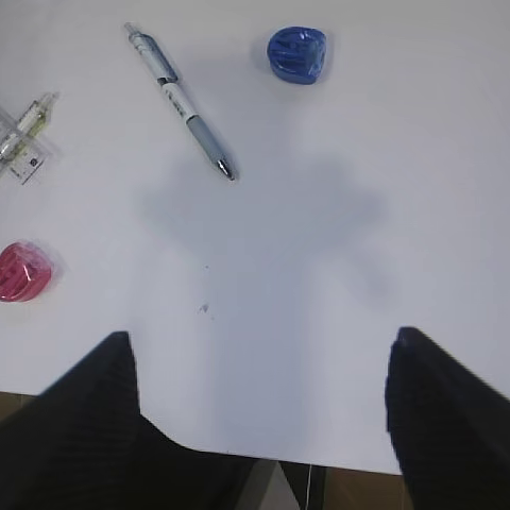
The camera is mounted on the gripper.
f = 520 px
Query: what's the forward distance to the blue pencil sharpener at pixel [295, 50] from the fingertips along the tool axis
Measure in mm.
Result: Roughly 296 mm.
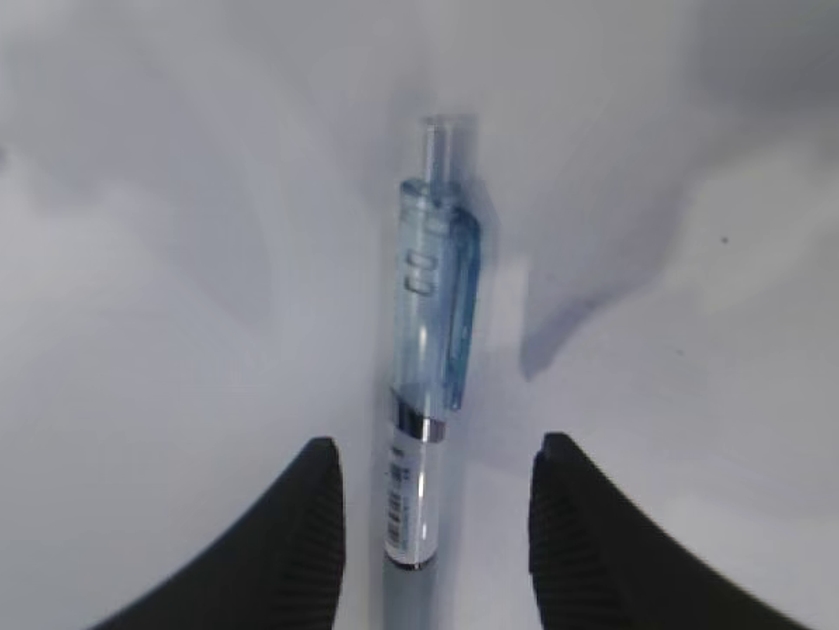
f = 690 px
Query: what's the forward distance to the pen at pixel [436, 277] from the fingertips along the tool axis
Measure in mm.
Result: Roughly 17 mm.
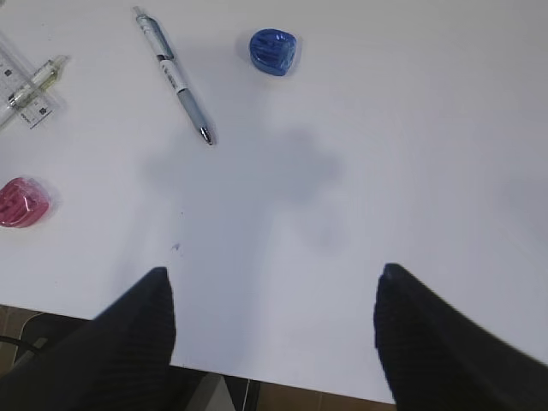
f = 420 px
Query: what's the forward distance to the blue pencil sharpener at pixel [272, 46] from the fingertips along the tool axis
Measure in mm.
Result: Roughly 299 mm.
